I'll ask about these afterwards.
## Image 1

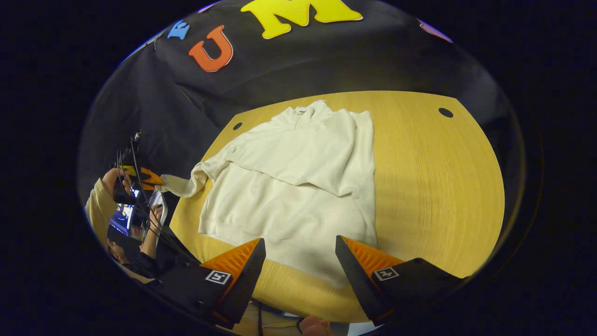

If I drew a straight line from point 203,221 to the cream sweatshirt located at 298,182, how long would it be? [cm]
30.0 cm
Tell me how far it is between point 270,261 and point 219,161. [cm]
43.1 cm
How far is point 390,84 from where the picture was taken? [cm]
39.3 cm
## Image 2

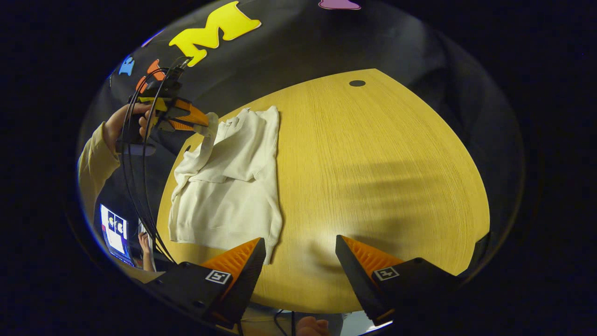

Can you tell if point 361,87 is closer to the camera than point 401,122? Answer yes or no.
No
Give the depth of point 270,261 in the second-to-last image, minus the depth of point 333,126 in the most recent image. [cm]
-7.7 cm
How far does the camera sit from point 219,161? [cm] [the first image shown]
50.0 cm
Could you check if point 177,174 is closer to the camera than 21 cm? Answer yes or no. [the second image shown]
No
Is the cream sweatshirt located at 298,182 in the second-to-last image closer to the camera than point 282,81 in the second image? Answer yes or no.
Yes
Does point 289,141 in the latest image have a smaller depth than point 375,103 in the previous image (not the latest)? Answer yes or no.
Yes
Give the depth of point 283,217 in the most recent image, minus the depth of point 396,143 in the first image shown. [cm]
-4.6 cm
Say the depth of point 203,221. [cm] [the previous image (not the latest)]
33.7 cm
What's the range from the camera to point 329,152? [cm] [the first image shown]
31.5 cm
